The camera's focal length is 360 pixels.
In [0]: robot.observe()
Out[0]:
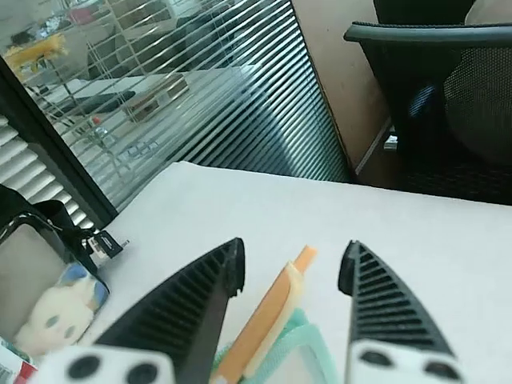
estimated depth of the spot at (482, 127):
54 cm
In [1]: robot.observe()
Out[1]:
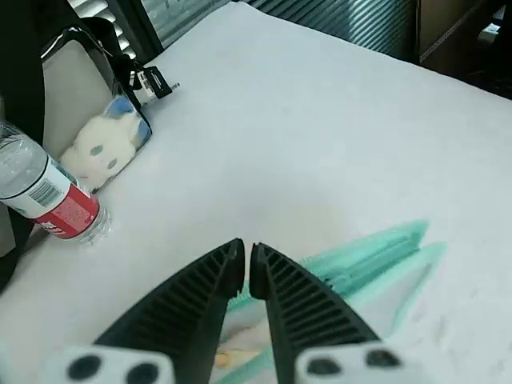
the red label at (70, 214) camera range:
38 cm
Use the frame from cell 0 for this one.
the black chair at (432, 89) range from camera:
56 cm
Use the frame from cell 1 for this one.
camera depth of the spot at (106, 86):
43 cm
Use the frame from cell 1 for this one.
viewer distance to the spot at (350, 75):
49 cm
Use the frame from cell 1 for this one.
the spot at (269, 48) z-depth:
56 cm
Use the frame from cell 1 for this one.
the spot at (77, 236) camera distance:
40 cm
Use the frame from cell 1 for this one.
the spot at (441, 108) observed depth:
43 cm
